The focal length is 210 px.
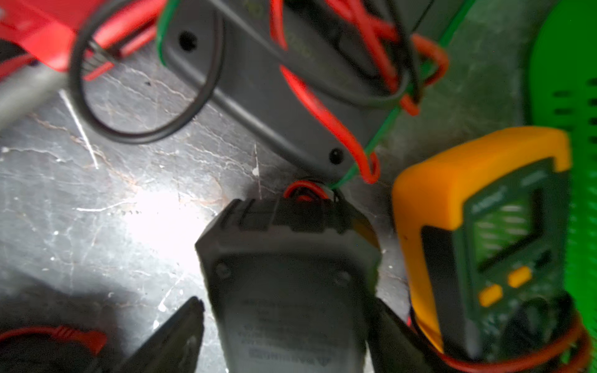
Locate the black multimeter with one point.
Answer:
(283, 252)

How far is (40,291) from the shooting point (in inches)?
4.45

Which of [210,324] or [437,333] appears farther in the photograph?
[210,324]

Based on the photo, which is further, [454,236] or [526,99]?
[526,99]

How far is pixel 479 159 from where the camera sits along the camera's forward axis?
0.074 meters

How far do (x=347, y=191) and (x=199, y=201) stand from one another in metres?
0.078

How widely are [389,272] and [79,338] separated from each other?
0.179m

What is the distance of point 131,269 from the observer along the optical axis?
0.114 metres

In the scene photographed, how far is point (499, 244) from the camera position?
8.1 cm

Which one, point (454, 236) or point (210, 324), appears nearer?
point (454, 236)

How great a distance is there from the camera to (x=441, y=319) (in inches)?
3.47

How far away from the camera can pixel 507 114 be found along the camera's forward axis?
109 mm

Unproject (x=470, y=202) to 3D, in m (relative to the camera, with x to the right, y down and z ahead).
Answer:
(0.063, 0.005, 0.072)

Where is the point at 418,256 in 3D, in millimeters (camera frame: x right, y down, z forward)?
(55, 27, 88)

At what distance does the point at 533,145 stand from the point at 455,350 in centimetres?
8.0

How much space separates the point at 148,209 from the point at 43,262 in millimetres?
63

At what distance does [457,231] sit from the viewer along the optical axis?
7.3cm

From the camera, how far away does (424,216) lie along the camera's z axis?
0.263 ft
